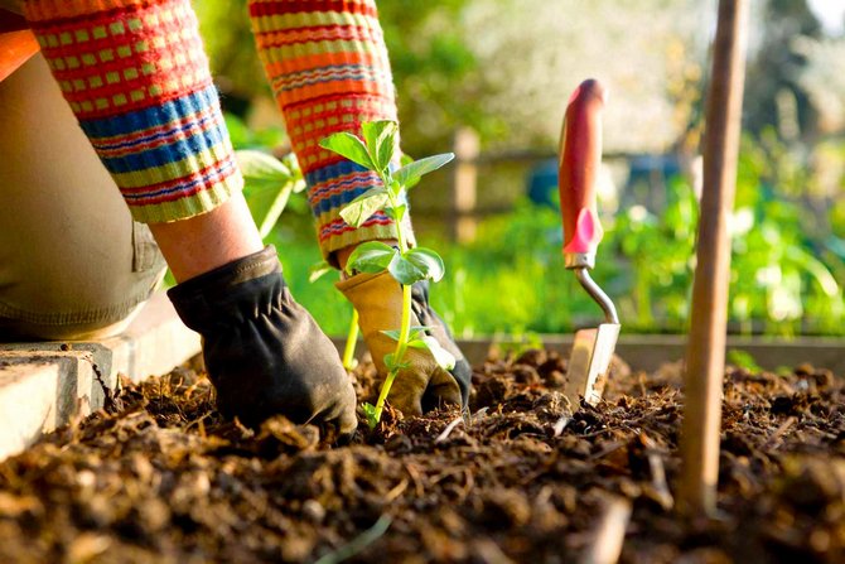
**Range to the tan gardening glove at pixel (421, 362)?
a: 0.640 meters
b: 1.182 meters
c: 0.346 meters
d: 0.188 meters**
b

**Depth reading at the small green plant at pixel (384, 254)?
a: 3.163 meters
b: 5.419 meters
c: 1.846 meters
d: 1.078 meters**
d

**Say the depth of the glove cuff at pixel (230, 292).
a: 1.816 meters
b: 1.037 meters**
b

